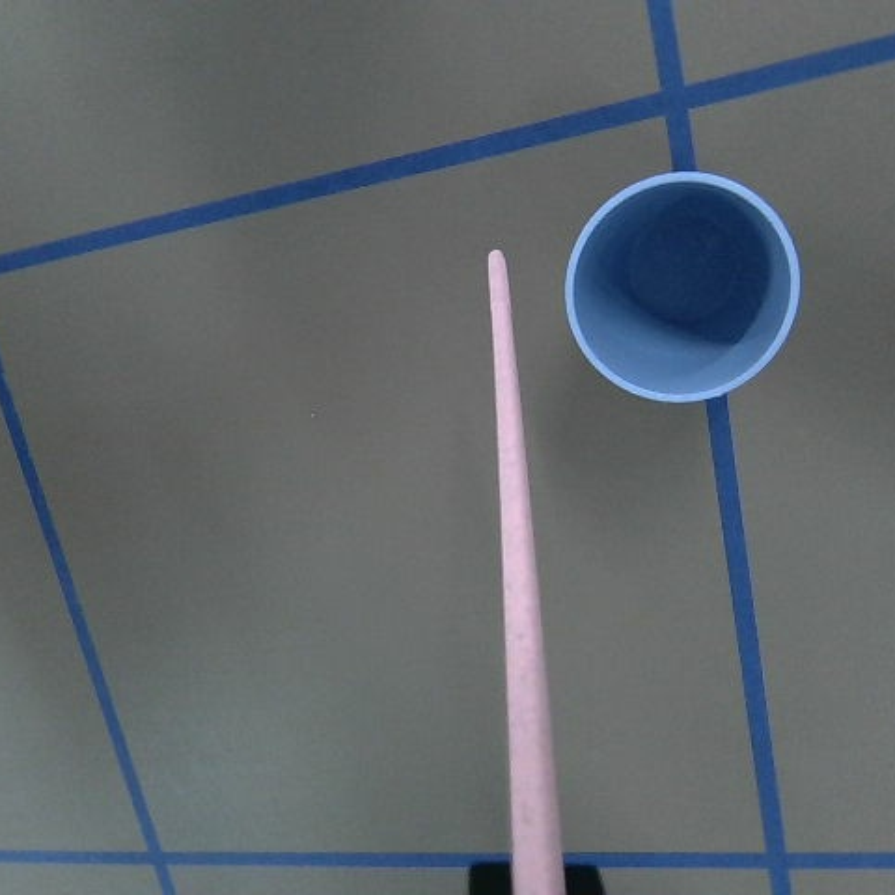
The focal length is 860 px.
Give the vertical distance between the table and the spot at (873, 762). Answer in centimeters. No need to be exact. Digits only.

0

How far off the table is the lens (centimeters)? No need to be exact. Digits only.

41

